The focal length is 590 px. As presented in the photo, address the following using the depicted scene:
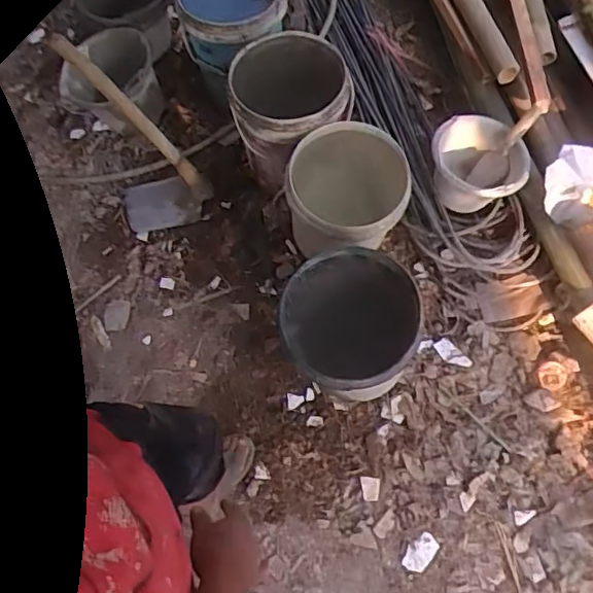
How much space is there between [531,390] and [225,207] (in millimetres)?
1012

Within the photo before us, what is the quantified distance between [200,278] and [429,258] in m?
0.660

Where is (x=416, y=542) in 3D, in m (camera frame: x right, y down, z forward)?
(0.286, 0.585, 1.395)

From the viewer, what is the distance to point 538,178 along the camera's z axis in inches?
60.58

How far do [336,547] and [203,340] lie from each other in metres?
0.634

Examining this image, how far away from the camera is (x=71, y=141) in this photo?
1.954m

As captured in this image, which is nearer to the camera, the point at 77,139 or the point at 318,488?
the point at 318,488

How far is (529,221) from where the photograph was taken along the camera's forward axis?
1.523 meters

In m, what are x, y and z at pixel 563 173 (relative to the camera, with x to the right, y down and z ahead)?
(0.661, -0.305, 1.449)

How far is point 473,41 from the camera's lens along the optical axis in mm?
1715

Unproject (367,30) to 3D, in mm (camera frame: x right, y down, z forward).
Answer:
(232, -877, 1929)

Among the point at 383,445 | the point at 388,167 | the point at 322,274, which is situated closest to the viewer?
the point at 322,274

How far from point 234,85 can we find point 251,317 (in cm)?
63.5

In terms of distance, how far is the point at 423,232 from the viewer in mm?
1646

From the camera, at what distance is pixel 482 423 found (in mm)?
1458

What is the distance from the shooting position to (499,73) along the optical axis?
1582mm

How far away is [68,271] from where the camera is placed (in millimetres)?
1781

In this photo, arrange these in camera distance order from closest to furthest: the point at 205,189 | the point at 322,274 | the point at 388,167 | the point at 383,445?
the point at 322,274 → the point at 383,445 → the point at 388,167 → the point at 205,189

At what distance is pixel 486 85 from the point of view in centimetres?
169.2

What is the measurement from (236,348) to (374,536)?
59.2cm

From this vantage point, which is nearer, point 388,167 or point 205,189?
point 388,167

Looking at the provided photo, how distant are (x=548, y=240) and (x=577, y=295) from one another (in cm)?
16.2

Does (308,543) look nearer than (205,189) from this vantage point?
Yes
